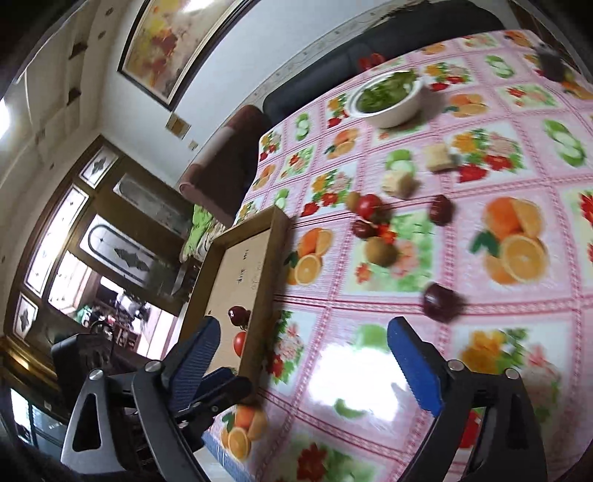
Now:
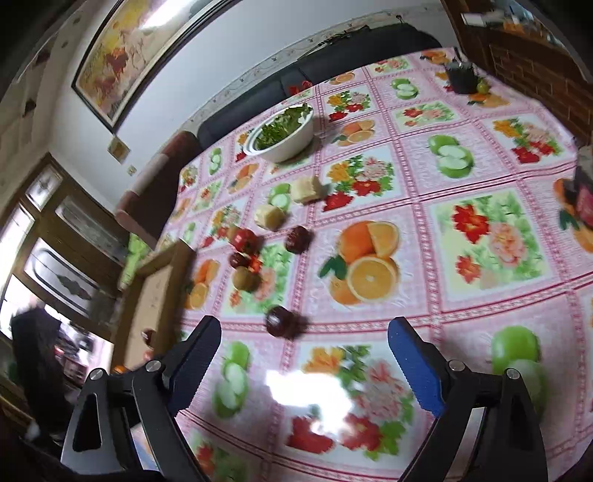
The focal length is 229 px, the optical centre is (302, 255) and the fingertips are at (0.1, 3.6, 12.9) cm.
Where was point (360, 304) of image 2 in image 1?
[517, 285]
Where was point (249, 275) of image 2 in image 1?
[384, 246]
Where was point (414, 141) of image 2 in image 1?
[530, 122]
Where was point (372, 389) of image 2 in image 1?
[529, 374]
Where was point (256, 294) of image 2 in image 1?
[394, 270]
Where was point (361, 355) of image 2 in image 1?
[520, 339]
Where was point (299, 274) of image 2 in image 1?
[446, 248]
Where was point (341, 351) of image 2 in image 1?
[501, 334]
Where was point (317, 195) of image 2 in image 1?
[450, 164]
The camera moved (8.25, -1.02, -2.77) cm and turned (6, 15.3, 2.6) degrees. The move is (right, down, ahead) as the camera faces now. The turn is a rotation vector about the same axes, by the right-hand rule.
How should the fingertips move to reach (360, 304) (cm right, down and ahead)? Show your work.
Same point in image 1: (517, 285)
Lens distortion: too large to triangulate
Depth ≈ 17.8 cm
Right of the camera ≈ 4.7 cm
Down from the camera ≈ 4.0 cm
From the fingertips = (right, down, depth) − fingertips = (4.7, 4.0, 17.8) − (0.1, 3.6, 12.9) = (4.6, 0.4, 4.9) cm
Between the fingers? no
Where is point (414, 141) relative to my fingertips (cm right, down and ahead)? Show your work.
Same point in image 1: (530, 122)
Lens distortion: too large to triangulate
Depth ≈ 24.3 cm
Right of the camera ≈ 14.5 cm
Down from the camera ≈ -14.7 cm
From the fingertips = (right, down, depth) − fingertips = (14.5, -14.7, 24.3) − (0.1, 3.6, 12.9) = (14.4, -18.3, 11.4) cm
Between the fingers? no
